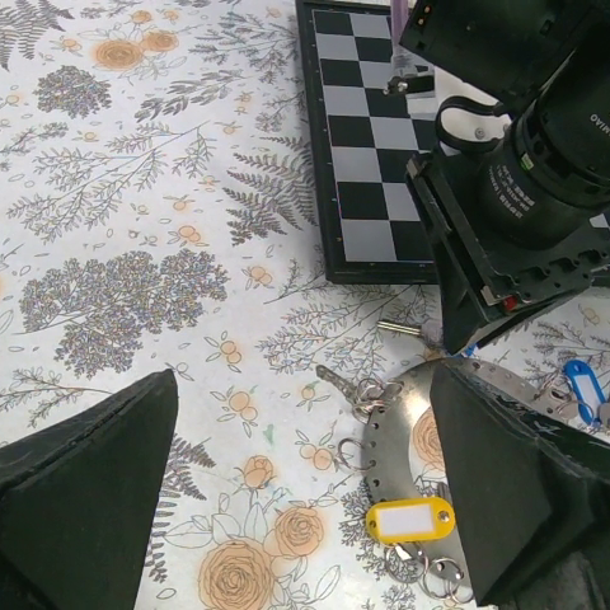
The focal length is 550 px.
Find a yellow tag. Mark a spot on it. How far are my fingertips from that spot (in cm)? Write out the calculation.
Where the fingertips would meet: pixel (303, 380), depth ≈ 14.9 cm
Yellow tag: pixel (404, 520), depth ≈ 29.9 cm
Forward = object depth - fingertip depth = 29.9 - 14.9 = 15.0 cm
Right of the fingertips ≈ 5.3 cm
Down from the fingertips ≈ 9.6 cm
Total distance = sqrt(forward^2 + right^2 + down^2) = sqrt(15.0^2 + 5.3^2 + 9.6^2) = 18.6 cm
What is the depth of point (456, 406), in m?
0.125
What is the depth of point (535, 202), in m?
0.249
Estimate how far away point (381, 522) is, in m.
0.299
